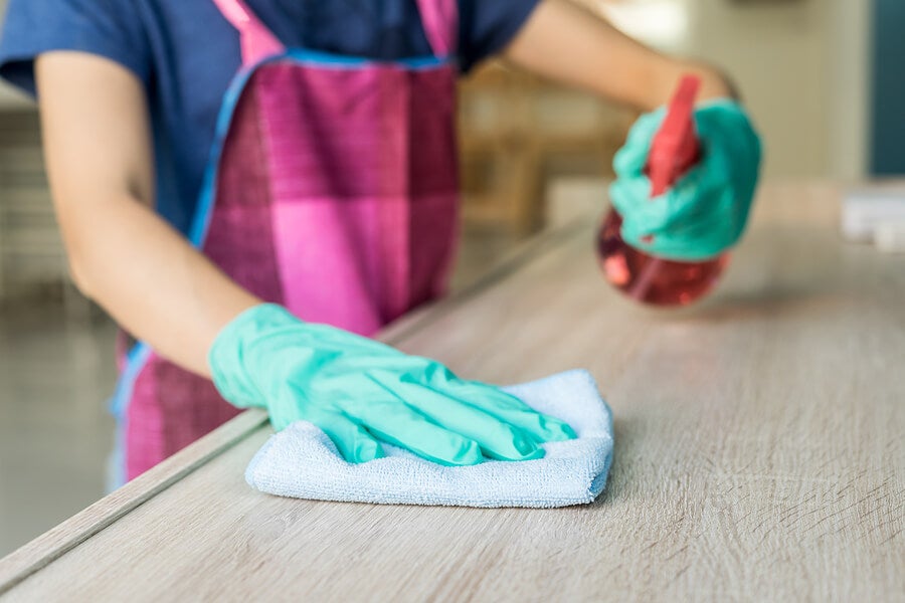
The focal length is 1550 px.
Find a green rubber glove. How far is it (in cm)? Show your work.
Location: (371, 392)
Endpoints: (211, 347), (573, 437)
Apparent size = sqrt((573 - 211)^2 + (437 - 347)^2) = 373 px
Real size: about 20.4 cm
Depth = focal length * real size / apparent size = 1550 * 20.4 / 373 = 84.8 cm
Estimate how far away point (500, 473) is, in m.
0.767
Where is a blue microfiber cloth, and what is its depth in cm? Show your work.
Location: (454, 485)
Endpoints: (248, 482), (610, 446)
Apparent size = sqrt((610 - 248)^2 + (482 - 446)^2) = 364 px
Real size: about 18.0 cm
Depth = focal length * real size / apparent size = 1550 * 18.0 / 364 = 76.6 cm
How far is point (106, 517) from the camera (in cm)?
74.7
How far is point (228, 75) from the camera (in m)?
1.125
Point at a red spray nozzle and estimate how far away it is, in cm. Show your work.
Location: (675, 139)
Endpoints: (658, 195), (693, 75)
Apparent size = sqrt((693 - 658)^2 + (195 - 75)^2) = 125 px
Real size: about 8.2 cm
Depth = focal length * real size / apparent size = 1550 * 8.2 / 125 = 101.7 cm
